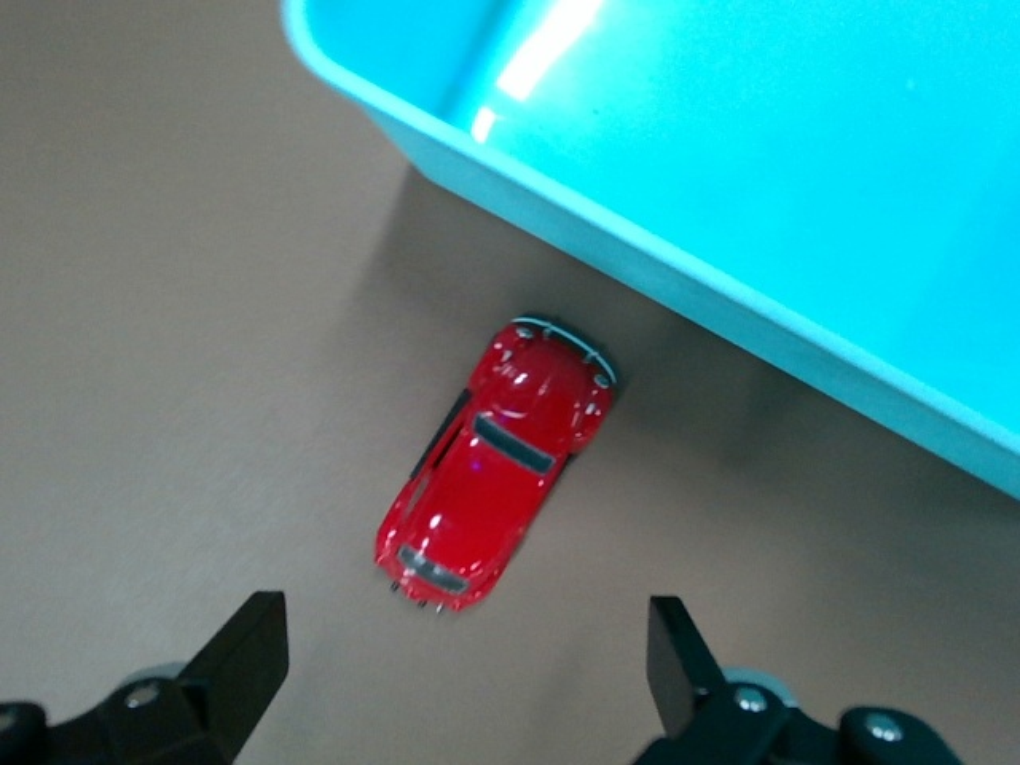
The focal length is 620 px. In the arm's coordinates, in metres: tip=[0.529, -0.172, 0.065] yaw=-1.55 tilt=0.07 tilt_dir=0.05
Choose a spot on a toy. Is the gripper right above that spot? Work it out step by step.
Toy: at (533, 405)
Spot straight below the gripper: (481, 555)
Error right in the picture ≈ 0.019 m
Error up in the picture ≈ 0.051 m
Picture right, in the arm's axes = (cos(yaw), sin(yaw)) = (cos(-1.55), sin(-1.55)) = (0.021, -1.000)
Picture up, in the arm's axes = (-sin(yaw), cos(yaw)) = (1.000, 0.021)
Move = error right × picture right + error up × picture up = 0.019 × (0.021, -1.000) + 0.051 × (1.000, 0.021) = (0.051, -0.018) m
Goal = tip + move = (0.529, -0.172) + (0.051, -0.018) = (0.580, -0.190) m
Distance to move = √(0.051² + (-0.018)²) = 0.054 m
Lined up (within 0.02 m)? 0.054 ≥ 0.02, so no
